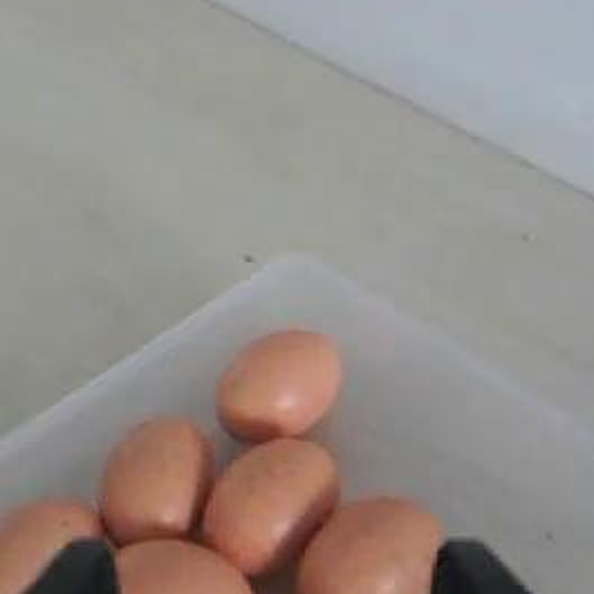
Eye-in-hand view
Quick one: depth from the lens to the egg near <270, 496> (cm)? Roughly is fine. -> About 39 cm.
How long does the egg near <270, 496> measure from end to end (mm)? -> Roughly 55 mm.
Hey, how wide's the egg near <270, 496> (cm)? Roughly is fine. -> Best guess: 4 cm.
